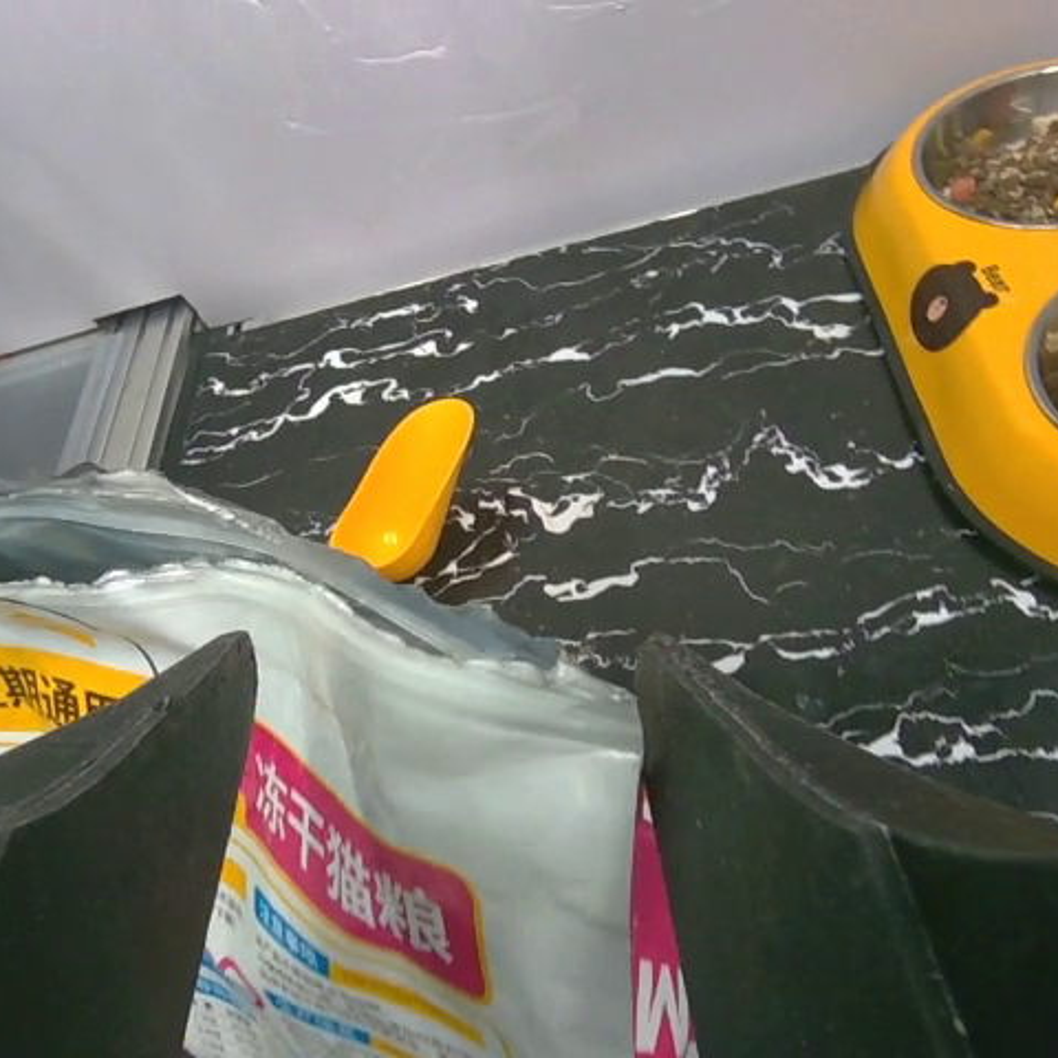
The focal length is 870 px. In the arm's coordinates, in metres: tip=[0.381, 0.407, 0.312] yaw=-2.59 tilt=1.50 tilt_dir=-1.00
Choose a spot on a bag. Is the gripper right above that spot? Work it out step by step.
Bag: at (428, 876)
Where the gripper would land: (443, 654)
Offset right in the picture ≈ -0.013 m
Offset up in the picture ≈ -0.028 m
Picture right, in the arm's axes = (cos(yaw), sin(yaw)) = (cos(-2.59), sin(-2.59)) = (-0.852, -0.524)
Picture up, in the arm's axes = (-sin(yaw), cos(yaw)) = (0.524, -0.852)
Move = offset right × picture right + offset up × picture up = -0.013 × (-0.852, -0.524) + (-0.028) × (0.524, -0.852) = (-0.004, 0.031) m
Goal = tip + move = (0.381, 0.407) + (-0.004, 0.031) = (0.377, 0.438) m
Length of the move = √((-0.004)² + 0.031²) = 0.031 m
Lined up (within 0.02 m)? 0.031 ≥ 0.02, so no
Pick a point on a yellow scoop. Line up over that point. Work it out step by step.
Yellow scoop: at (389, 527)
Where the gripper would land: (443, 654)
Offset right in the picture ≈ -0.115 m
Offset up in the picture ≈ 0.222 m
Picture right, in the arm's axes = (cos(yaw), sin(yaw)) = (cos(-2.59), sin(-2.59)) = (-0.852, -0.524)
Picture up, in the arm's axes = (-sin(yaw), cos(yaw)) = (0.524, -0.852)
Move = offset right × picture right + offset up × picture up = -0.115 × (-0.852, -0.524) + 0.222 × (0.524, -0.852) = (0.214, -0.129) m
Goal = tip + move = (0.381, 0.407) + (0.214, -0.129) = (0.595, 0.278) m
Length of the move = √(0.214² + (-0.129)²) = 0.250 m
Lined up already (within 0.02 m)? 0.250 ≥ 0.02, so no
